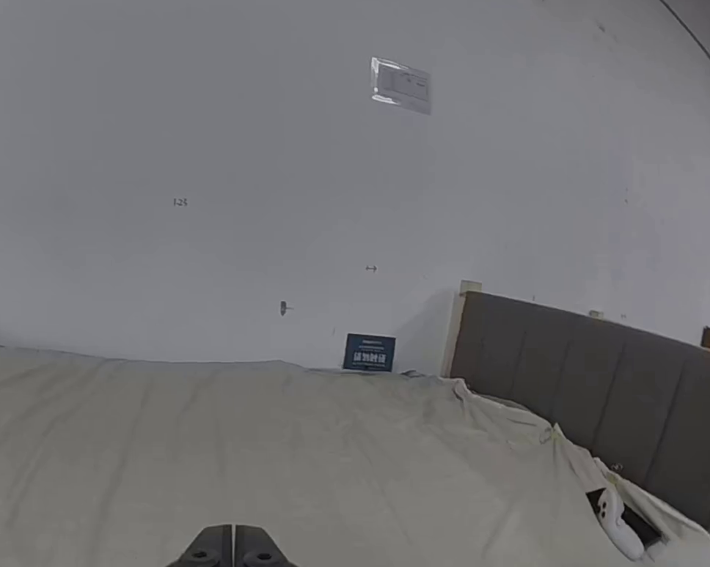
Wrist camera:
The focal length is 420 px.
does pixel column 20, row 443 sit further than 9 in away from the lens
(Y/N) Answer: Y
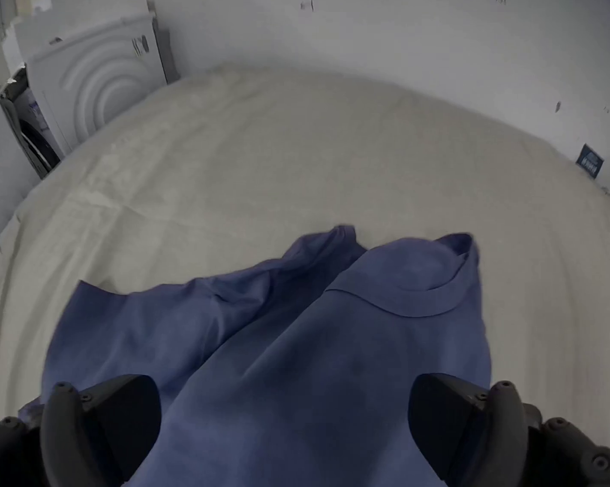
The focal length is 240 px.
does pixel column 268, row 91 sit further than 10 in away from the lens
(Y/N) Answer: Y
